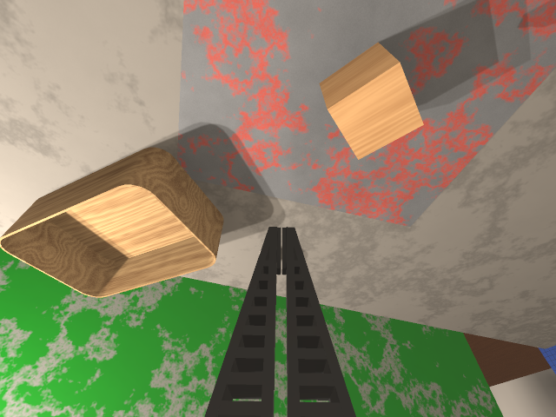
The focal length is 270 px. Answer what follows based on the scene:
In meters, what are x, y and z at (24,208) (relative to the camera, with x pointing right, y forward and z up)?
(-0.289, 0.311, -0.001)

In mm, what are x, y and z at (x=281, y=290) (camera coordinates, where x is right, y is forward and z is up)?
(6, 434, -130)

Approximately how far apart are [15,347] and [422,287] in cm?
63.9

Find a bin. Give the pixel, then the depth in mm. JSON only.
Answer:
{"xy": [120, 227], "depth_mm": 328}

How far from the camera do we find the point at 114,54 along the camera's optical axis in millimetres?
203

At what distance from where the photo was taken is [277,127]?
24.2 cm

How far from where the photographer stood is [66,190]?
0.896ft

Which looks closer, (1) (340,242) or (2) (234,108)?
(2) (234,108)

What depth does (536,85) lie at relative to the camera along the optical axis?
21.7 centimetres

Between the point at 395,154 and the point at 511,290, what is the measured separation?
35.9cm

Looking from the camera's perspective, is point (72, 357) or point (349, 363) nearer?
point (72, 357)

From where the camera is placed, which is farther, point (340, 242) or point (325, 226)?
point (340, 242)

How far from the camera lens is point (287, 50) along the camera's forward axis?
201mm

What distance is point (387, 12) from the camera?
0.18m

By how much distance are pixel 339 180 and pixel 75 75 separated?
244mm

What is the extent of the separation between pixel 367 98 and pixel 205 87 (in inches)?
4.95

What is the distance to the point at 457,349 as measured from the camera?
29.47 inches

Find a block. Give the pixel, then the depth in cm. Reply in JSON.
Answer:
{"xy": [371, 101], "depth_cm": 17.7}

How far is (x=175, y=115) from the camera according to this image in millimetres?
235
